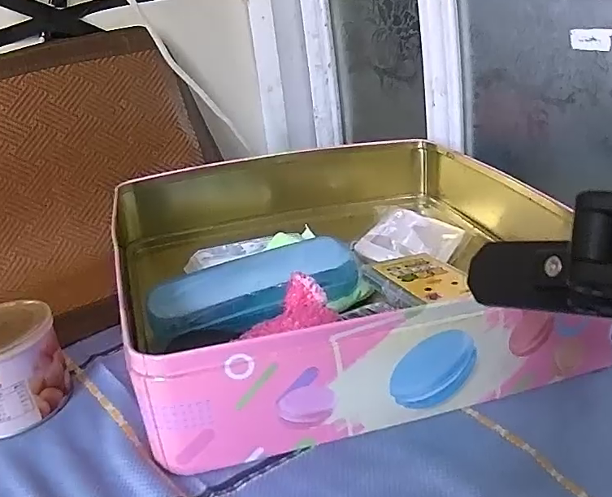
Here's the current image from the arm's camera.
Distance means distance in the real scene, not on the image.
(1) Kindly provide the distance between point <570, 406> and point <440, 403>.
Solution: The straight-line distance between point <570, 406> and point <440, 403> is 8.0 cm.
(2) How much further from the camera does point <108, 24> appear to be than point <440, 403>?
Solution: Compared with point <440, 403>, point <108, 24> is farther from the lens by 29.2 cm.
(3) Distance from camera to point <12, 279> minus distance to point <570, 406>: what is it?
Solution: Seen from the camera, point <12, 279> lies further off than point <570, 406> by about 20.4 cm.
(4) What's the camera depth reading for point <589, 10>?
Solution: From where the picture was taken, point <589, 10> is about 43.6 cm away.
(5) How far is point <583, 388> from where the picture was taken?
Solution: Looking through the camera, point <583, 388> is about 32.0 cm away.
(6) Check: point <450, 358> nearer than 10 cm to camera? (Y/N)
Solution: N.
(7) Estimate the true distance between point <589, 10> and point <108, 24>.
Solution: Measured in 3D, the distance from point <589, 10> to point <108, 24> is 46.6 cm.
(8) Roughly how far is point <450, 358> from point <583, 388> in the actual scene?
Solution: The 3D distance between point <450, 358> and point <583, 388> comes to 9.9 cm.
